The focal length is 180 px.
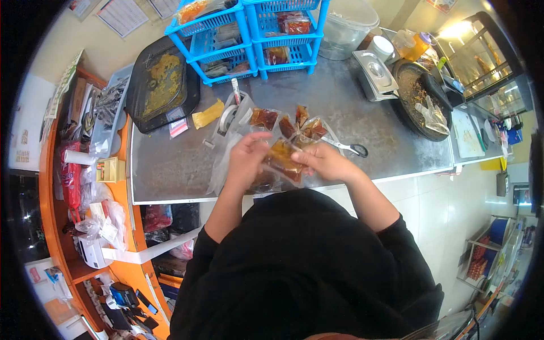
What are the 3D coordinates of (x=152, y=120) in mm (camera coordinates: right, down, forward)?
(-527, -220, 577)

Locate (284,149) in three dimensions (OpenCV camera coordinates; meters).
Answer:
(0.014, -0.042, 0.325)

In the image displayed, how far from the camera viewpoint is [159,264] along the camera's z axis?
1.03 metres

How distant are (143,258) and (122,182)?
15.02 inches

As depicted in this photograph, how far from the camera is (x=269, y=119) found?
553mm

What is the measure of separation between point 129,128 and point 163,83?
297 mm

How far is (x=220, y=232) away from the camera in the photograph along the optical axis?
12.91 inches

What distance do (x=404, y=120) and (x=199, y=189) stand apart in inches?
32.53

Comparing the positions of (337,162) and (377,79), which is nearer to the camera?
(337,162)

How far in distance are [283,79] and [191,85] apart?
0.36 metres

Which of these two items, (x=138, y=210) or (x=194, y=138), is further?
(x=138, y=210)

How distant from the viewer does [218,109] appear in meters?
0.57

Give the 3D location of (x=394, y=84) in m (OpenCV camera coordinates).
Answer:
(0.417, -0.309, 0.454)

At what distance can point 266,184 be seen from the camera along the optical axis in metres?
0.51

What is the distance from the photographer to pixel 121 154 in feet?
1.94

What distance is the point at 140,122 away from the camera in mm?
574

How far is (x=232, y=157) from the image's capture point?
1.080ft

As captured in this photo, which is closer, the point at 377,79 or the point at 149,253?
the point at 377,79

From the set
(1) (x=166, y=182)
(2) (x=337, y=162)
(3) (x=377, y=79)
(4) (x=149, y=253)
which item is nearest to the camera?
(2) (x=337, y=162)

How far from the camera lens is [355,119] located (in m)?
0.55

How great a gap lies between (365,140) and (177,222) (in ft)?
4.98

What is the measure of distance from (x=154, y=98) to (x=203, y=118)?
0.31 m

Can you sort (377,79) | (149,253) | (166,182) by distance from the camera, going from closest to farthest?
(377,79), (166,182), (149,253)
